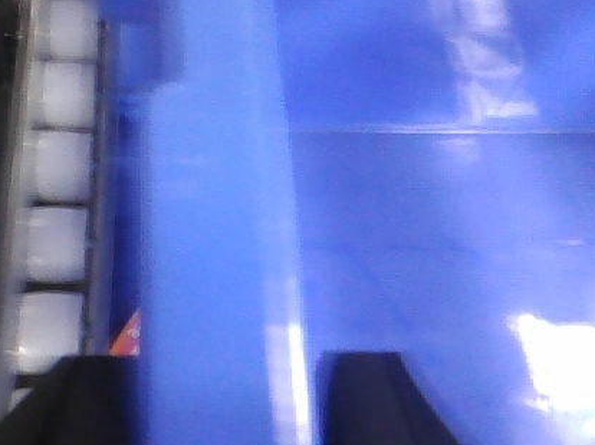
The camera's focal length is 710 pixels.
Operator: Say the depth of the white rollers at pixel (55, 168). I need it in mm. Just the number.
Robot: 318
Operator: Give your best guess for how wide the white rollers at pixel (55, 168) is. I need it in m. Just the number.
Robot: 0.026
